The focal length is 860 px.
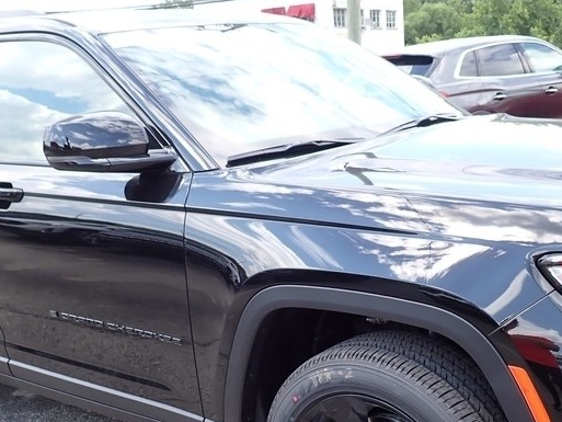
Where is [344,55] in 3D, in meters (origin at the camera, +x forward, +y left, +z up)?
(3.71, -0.27, 0.65)

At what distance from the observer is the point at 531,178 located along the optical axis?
7.53 ft

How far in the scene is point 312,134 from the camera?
302 centimetres

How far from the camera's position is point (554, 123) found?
3174 mm

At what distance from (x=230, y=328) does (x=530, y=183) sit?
97cm

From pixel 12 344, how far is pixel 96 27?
1279 millimetres

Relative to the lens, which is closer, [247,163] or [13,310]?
[247,163]

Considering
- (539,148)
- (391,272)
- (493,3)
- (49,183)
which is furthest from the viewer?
(493,3)

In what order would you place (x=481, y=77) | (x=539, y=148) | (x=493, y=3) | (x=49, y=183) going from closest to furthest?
(x=539, y=148) < (x=49, y=183) < (x=481, y=77) < (x=493, y=3)

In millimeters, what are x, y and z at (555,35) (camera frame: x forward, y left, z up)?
(55603, -17571, 11125)

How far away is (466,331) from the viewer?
208 centimetres

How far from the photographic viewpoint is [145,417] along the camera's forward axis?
2988 millimetres

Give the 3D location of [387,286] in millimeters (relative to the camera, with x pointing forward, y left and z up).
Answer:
(2204, -275, -196)

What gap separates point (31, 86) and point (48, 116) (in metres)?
0.19

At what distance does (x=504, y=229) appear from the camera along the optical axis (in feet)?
6.81

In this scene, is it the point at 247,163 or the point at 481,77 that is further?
the point at 481,77

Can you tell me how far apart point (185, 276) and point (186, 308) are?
0.34 feet

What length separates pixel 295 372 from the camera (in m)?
2.50

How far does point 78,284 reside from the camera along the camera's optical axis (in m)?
3.03

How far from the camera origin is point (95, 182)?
297cm

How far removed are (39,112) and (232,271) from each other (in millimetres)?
1184

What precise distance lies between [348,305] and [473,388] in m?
0.39

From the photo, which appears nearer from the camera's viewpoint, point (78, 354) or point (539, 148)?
point (539, 148)
